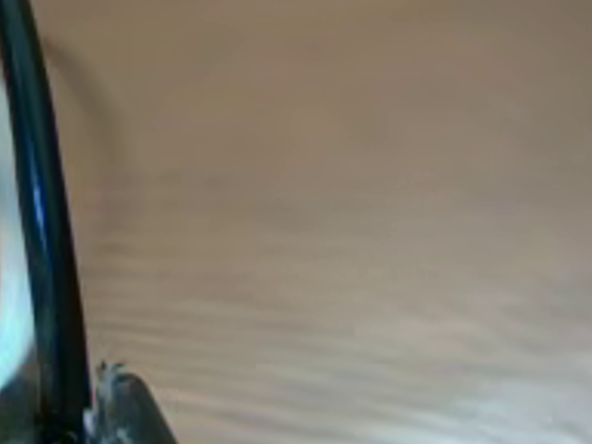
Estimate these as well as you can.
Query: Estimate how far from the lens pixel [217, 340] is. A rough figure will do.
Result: approximately 23 cm
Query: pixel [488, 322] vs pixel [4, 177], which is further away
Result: pixel [4, 177]
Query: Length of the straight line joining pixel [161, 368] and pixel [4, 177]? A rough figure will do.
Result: approximately 7 cm
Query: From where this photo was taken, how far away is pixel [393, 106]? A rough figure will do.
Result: approximately 21 cm
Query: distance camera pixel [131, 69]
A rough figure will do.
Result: approximately 24 cm
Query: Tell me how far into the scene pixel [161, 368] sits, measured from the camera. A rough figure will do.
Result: approximately 24 cm
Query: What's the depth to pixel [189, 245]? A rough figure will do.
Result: approximately 23 cm
